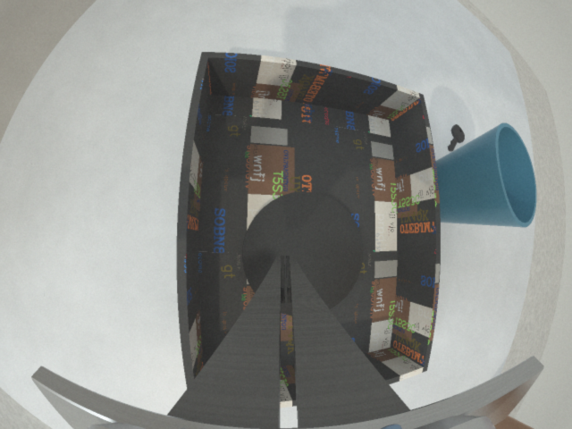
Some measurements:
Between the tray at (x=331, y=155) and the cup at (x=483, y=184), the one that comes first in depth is the cup.
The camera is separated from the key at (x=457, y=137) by 22.3 centimetres.
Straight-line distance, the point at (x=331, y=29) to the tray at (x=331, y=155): 15.0 centimetres.
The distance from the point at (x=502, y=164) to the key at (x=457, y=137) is 9.8 centimetres.
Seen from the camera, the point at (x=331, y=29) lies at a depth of 20.4 centimetres.
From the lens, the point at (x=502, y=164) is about 14.0 centimetres away.
